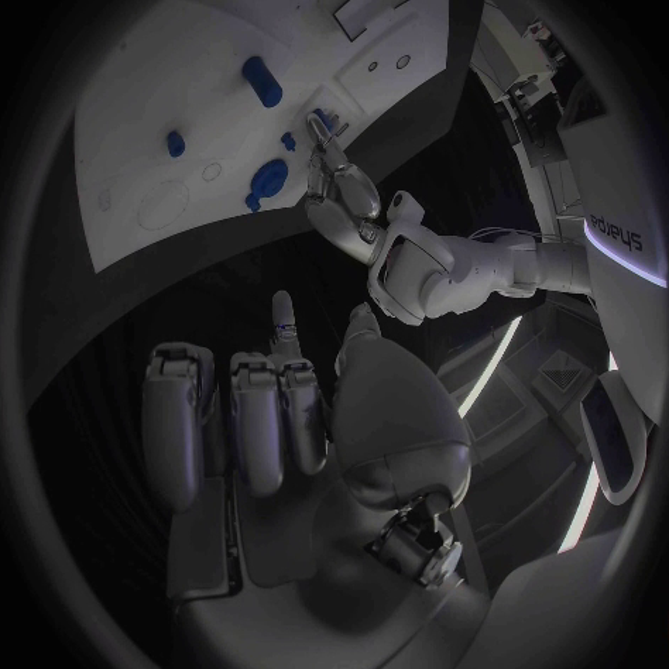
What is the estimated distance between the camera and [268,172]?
219 millimetres

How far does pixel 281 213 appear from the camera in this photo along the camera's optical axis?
1.329 feet

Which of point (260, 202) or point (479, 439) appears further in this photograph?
point (479, 439)

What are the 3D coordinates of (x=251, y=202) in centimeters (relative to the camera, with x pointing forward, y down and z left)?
(25.3, -16.6, 12.8)

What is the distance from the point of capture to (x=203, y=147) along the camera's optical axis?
0.112 metres

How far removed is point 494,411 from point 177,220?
2.790 meters

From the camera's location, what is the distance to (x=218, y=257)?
0.356 meters

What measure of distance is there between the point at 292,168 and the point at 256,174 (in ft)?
0.252

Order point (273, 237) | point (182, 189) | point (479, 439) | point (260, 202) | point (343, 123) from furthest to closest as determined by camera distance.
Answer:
point (479, 439)
point (273, 237)
point (260, 202)
point (343, 123)
point (182, 189)

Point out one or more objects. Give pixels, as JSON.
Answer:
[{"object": "board", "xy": [153, 82]}]

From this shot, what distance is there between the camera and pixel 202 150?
0.372 feet

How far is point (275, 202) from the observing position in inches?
13.15

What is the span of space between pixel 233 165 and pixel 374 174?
20.79 inches

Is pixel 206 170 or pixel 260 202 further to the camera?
pixel 260 202

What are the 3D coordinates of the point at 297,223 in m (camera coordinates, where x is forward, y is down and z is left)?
(0.539, -0.273, 0.114)

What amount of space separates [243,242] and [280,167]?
21.3cm

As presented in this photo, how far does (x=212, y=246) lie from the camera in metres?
0.301

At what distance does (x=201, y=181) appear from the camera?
15.6 cm
